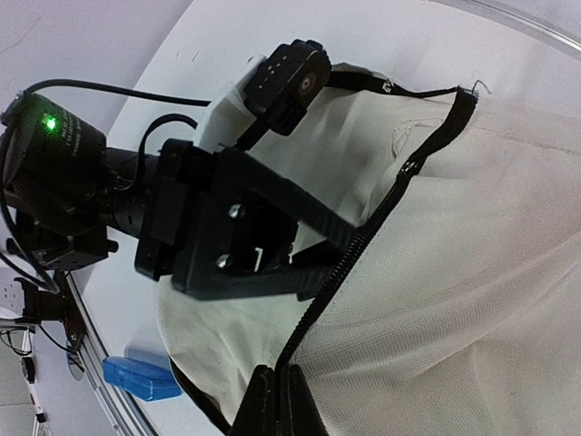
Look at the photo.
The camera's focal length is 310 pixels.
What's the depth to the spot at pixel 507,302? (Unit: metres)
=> ~0.183 m
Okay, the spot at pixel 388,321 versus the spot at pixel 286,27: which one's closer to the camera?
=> the spot at pixel 388,321
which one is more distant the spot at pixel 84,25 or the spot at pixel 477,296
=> the spot at pixel 84,25
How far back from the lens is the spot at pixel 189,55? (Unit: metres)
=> ~0.484 m
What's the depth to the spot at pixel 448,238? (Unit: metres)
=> ~0.203 m
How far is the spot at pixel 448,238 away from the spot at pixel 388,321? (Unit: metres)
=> ~0.073 m
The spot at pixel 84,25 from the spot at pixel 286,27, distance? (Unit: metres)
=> ~0.399 m
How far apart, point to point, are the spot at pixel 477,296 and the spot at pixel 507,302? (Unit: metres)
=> ~0.027 m
